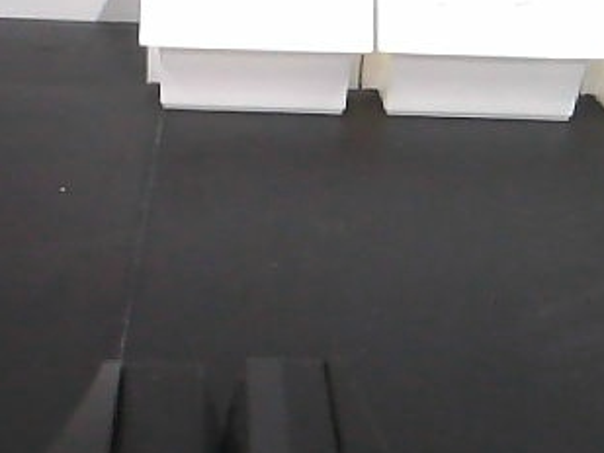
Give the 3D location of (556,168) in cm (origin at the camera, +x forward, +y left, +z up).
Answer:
(62.1, -15.8, 3.7)

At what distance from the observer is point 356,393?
0.407 meters

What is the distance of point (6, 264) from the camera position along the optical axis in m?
0.476

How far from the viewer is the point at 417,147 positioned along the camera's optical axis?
0.640 meters

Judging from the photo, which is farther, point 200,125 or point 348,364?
point 200,125

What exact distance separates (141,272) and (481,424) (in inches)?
7.09

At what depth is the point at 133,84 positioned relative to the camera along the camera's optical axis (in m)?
0.709

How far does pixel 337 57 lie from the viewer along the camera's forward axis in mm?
658

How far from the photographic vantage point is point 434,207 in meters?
0.563

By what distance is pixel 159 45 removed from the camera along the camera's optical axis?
2.071 ft

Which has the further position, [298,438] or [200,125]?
[200,125]

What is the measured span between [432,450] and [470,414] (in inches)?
1.11

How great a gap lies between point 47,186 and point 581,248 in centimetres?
30.0

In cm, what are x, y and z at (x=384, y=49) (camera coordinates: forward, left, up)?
(64.2, -5.4, 11.8)

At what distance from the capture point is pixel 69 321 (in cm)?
43.7

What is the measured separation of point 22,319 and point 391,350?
0.168 m

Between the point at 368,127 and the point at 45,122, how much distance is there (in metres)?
0.219

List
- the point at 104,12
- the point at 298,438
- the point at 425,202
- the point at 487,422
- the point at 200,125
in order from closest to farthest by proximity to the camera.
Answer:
the point at 298,438
the point at 487,422
the point at 425,202
the point at 200,125
the point at 104,12

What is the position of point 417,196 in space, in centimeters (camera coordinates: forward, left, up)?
(57.5, -6.7, 1.8)

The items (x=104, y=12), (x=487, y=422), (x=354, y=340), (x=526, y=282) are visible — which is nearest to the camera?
(x=487, y=422)

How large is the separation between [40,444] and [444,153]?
0.353 metres

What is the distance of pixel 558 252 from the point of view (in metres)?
0.527

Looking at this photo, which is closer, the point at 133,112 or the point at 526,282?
the point at 526,282
